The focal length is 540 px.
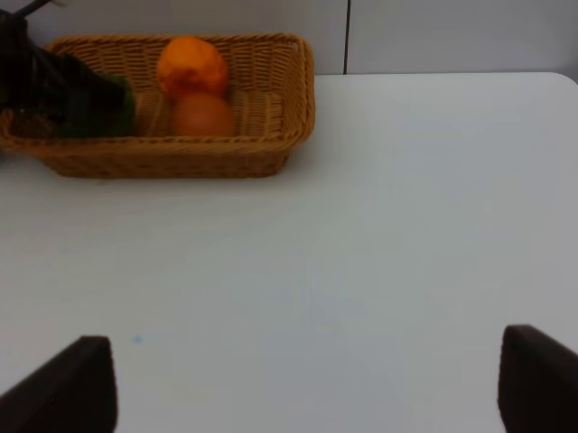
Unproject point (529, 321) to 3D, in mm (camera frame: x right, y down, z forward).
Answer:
(190, 80, 432)

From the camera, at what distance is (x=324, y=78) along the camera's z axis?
0.675 metres

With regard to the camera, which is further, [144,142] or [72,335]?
[144,142]

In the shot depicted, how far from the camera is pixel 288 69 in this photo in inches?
24.51

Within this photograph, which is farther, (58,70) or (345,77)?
(345,77)

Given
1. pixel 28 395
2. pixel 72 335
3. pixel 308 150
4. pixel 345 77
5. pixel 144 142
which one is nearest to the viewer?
pixel 28 395

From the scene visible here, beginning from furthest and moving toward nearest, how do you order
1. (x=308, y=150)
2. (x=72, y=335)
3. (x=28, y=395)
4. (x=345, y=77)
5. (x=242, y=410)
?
(x=345, y=77) > (x=308, y=150) > (x=72, y=335) > (x=242, y=410) > (x=28, y=395)

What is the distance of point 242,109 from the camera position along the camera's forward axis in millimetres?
618

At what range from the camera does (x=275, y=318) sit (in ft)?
1.438

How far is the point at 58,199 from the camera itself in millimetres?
538

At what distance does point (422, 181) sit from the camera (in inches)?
21.44

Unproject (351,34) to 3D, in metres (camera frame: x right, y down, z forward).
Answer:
(0.075, -0.218, 0.643)

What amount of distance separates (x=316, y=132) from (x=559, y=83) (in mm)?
303

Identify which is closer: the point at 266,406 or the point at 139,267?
the point at 266,406

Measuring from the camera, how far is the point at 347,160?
57.0 cm

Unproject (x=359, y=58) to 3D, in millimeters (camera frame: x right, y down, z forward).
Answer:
(88, -197, 665)

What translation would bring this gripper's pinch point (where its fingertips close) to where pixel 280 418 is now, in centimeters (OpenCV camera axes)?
(-1.0, 10.8, 26.4)

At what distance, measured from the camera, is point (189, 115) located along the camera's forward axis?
0.534 meters

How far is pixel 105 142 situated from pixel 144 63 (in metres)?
0.175

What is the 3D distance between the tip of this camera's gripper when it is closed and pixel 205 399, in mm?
298

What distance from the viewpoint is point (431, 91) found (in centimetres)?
65.0

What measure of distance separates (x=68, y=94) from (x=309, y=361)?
0.951ft

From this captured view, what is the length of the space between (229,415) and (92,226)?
231 millimetres

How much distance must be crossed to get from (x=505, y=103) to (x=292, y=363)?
40.8 centimetres

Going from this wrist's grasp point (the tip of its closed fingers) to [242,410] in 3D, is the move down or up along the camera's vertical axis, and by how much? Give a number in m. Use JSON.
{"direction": "down", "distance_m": 0.104}

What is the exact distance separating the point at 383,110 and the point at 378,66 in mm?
78

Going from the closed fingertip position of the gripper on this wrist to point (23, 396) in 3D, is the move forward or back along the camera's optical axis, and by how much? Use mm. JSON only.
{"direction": "back", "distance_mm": 29}
